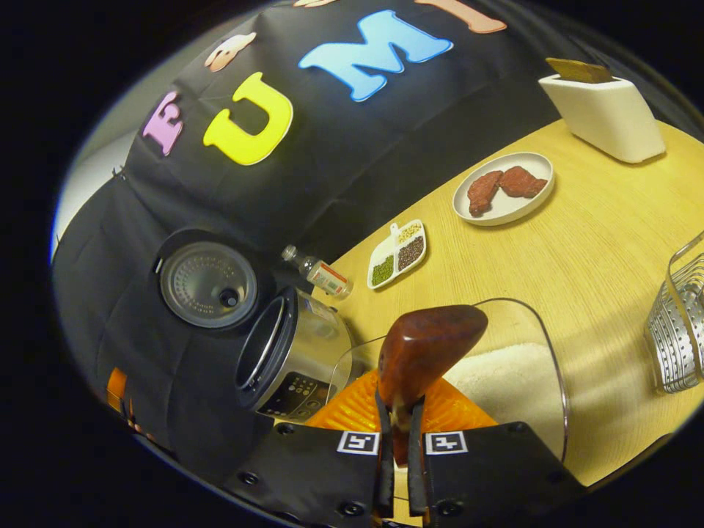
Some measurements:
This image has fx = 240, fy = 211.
From where the picture was taken, the light wooden table at pixel <589, 242> is about 0.173 m away.
In the real scene, the light wooden table at pixel <589, 242> and the wooden spoon at pixel <419, 350> are separated by 0.285 m, point to point.
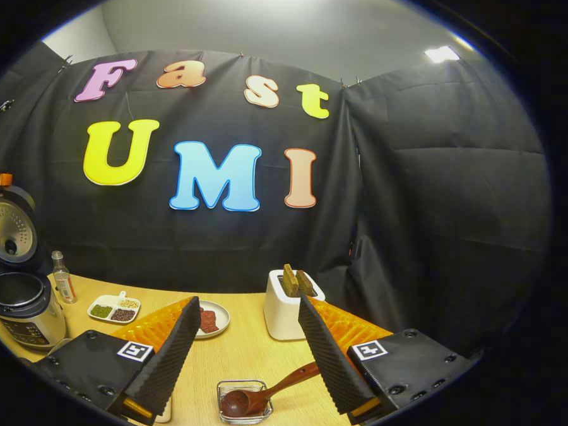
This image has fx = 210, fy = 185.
From where the picture was taken, the wooden table at pixel <248, 356> is about 0.362 m away.
In the real scene, the spot at <275, 294> and the white box-shaped holder at pixel <283, 312> are separated by 0.060 m, point to point.
